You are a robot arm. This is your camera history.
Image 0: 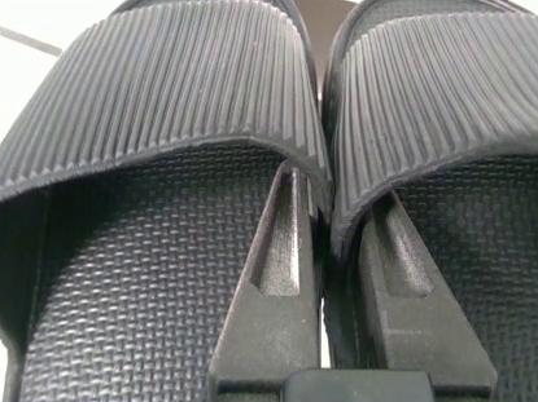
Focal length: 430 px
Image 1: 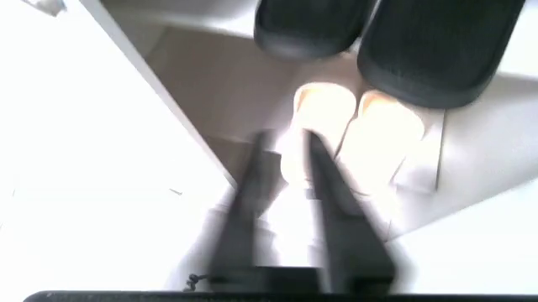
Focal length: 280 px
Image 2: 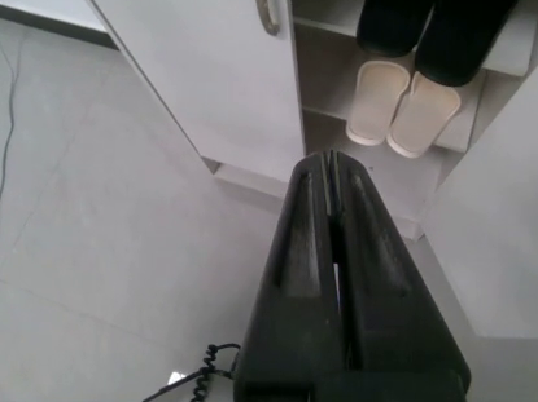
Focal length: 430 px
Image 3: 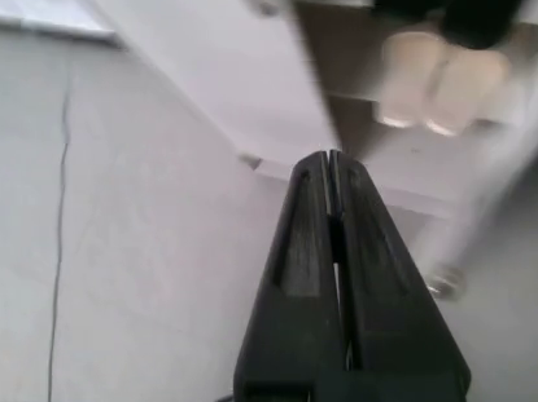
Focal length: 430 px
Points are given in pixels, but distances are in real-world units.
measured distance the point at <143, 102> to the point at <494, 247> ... 107.0 centimetres.
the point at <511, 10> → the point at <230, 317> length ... 90.3 centimetres.
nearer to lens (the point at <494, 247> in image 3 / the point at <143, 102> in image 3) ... The point at <494, 247> in image 3.
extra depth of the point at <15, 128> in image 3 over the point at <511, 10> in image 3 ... 104.7 centimetres.
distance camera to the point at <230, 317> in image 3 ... 108.3 centimetres.
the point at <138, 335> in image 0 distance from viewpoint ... 13.7 centimetres.
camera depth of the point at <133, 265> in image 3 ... 119.7 centimetres.
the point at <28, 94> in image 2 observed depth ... 134.4 centimetres.
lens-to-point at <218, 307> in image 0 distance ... 13.7 centimetres.
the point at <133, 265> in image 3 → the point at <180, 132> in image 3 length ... 40.4 centimetres.
